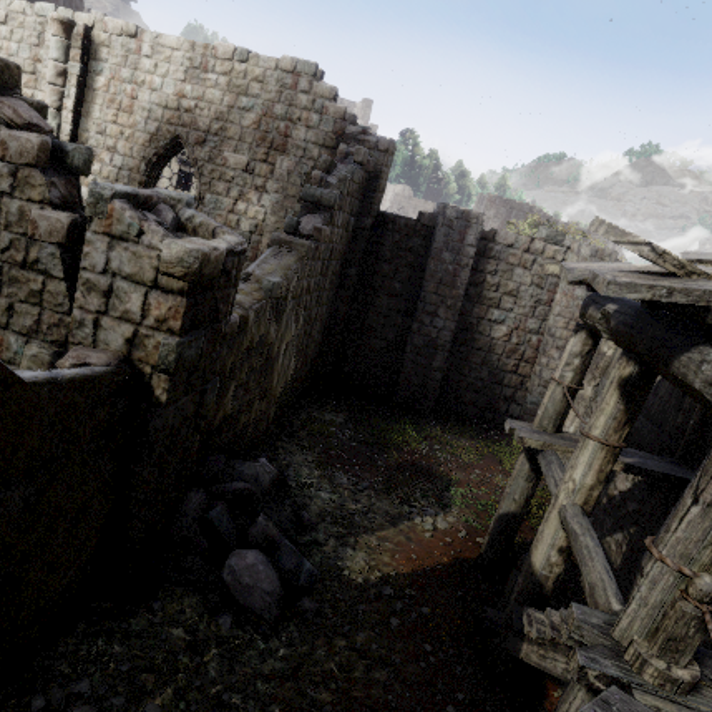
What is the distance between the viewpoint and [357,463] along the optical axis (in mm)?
12064

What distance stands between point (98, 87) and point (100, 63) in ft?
2.18

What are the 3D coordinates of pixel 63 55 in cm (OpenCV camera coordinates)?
(-865, -891, 1517)

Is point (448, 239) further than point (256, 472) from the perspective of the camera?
Yes

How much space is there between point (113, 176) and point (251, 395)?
413 inches

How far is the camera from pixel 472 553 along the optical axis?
380 inches

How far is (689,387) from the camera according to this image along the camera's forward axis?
14.3ft

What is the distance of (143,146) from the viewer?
1581 centimetres

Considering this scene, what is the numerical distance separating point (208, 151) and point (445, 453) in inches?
433

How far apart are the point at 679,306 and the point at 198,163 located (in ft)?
46.8

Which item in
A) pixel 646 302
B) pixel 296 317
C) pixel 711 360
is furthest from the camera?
pixel 296 317

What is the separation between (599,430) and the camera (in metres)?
5.96

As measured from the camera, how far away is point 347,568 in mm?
8365

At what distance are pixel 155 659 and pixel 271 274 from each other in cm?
658

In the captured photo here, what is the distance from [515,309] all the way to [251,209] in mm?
8696

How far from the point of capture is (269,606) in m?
6.94

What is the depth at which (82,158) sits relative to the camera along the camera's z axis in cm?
649

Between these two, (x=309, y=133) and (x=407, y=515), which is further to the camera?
(x=309, y=133)

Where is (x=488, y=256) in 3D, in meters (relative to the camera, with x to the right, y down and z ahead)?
(4.08, -3.10, 16.21)

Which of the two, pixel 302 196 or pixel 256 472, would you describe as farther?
pixel 302 196

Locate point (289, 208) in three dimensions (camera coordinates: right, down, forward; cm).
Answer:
(-195, -435, 1530)

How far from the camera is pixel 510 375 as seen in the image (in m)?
17.3

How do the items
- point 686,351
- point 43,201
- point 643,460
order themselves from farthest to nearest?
point 643,460, point 43,201, point 686,351
